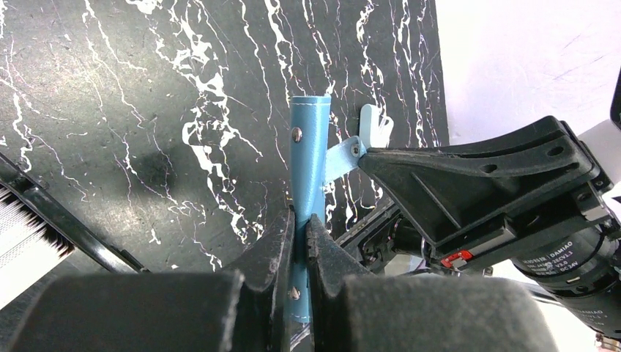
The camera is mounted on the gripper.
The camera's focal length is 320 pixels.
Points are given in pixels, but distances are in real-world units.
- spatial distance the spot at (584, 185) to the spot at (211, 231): 28.7 cm
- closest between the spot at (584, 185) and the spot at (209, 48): the spot at (584, 185)
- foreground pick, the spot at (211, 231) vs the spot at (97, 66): the spot at (97, 66)
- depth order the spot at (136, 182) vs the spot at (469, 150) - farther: the spot at (136, 182)
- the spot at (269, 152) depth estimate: 35.4 cm
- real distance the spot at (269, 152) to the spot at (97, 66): 17.5 cm
